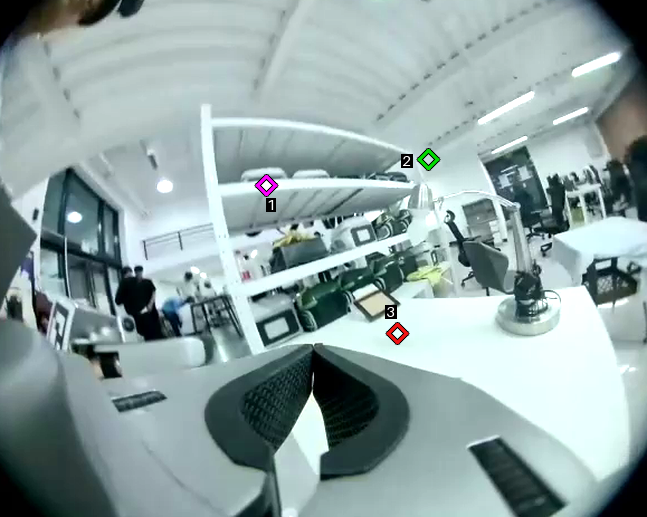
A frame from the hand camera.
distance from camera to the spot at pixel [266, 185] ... 70cm
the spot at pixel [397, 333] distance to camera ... 44cm
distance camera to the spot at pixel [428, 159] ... 368cm
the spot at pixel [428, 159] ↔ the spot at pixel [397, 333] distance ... 498cm
